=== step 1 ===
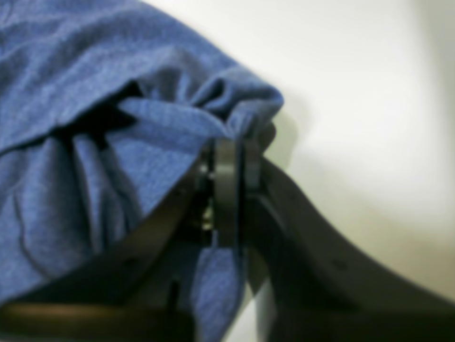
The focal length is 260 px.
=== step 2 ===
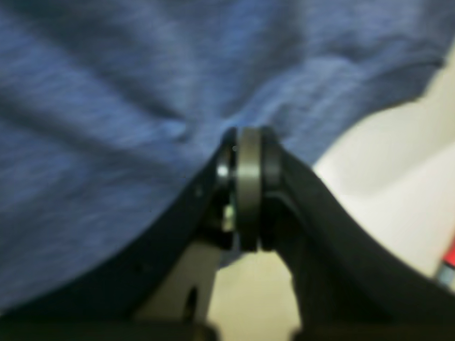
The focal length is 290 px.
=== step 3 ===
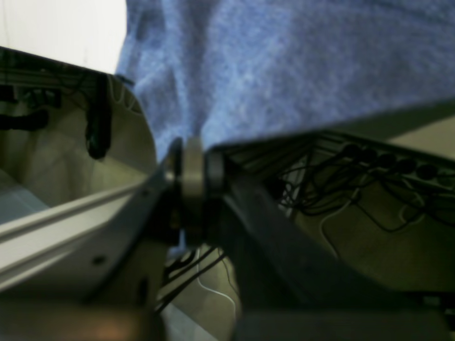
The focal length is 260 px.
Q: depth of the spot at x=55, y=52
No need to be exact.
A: 21 cm
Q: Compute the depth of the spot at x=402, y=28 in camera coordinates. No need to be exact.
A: 11 cm
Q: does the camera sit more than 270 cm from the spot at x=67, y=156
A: Nope
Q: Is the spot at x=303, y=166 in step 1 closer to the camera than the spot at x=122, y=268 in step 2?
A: Nope
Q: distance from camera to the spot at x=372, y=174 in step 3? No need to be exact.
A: 72 cm
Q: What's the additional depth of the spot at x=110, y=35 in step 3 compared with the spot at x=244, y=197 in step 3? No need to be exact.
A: 10 cm
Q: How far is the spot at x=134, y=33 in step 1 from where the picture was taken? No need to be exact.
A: 14 cm
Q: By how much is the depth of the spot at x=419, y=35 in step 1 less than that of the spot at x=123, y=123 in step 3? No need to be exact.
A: 92 cm
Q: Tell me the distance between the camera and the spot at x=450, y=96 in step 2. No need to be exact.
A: 21 cm
